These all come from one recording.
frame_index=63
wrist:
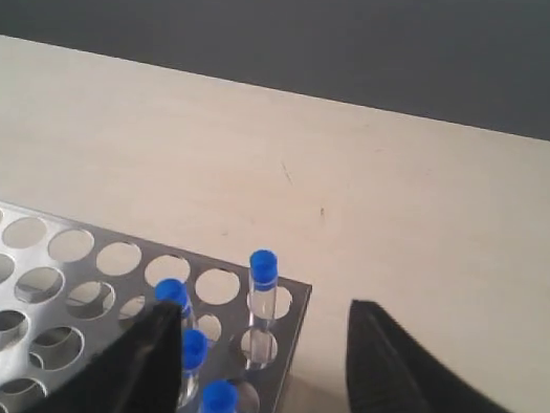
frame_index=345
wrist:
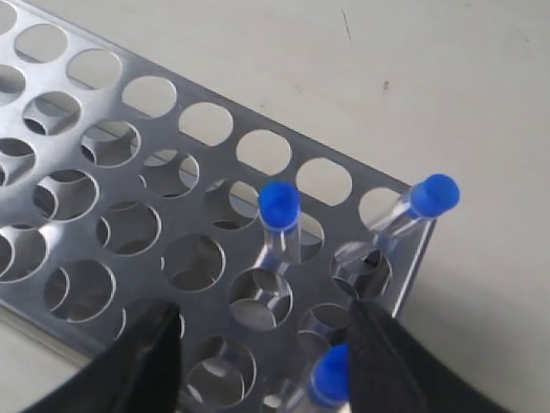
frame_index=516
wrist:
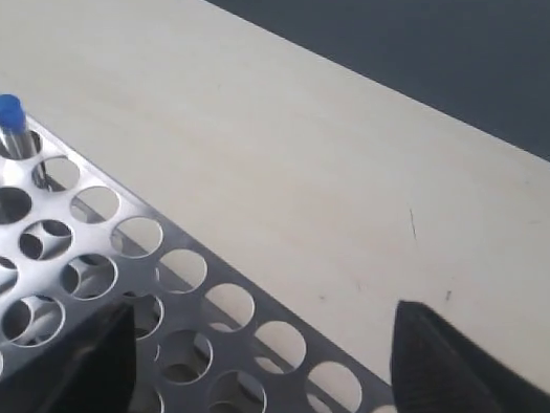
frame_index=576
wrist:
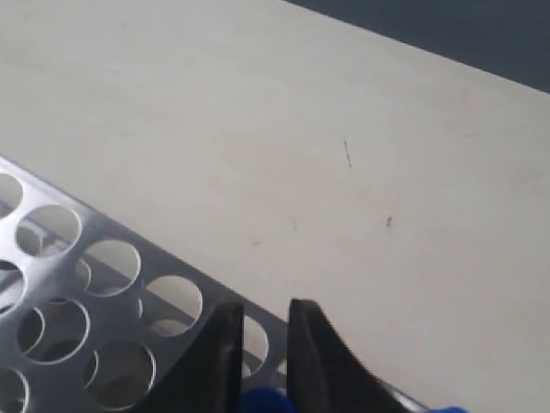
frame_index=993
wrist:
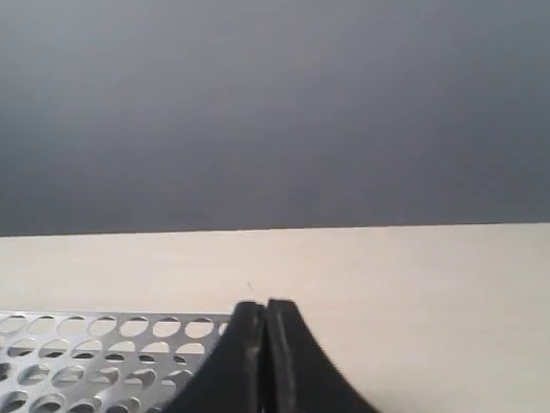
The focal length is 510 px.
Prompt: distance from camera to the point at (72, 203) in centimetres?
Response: 107.7 cm.

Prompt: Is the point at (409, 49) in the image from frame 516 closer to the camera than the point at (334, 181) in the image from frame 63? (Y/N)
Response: N.

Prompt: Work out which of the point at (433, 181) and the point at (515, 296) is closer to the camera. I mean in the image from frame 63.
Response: The point at (515, 296).

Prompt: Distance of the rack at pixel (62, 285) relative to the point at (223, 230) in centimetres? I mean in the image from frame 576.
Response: 12.9 cm.

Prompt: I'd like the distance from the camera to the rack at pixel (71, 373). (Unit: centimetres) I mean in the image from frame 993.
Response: 36.9 cm.

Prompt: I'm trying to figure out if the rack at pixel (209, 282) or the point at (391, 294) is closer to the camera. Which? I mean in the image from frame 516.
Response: The rack at pixel (209, 282).

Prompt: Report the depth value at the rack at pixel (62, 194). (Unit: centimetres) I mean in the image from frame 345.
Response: 19.1 cm.

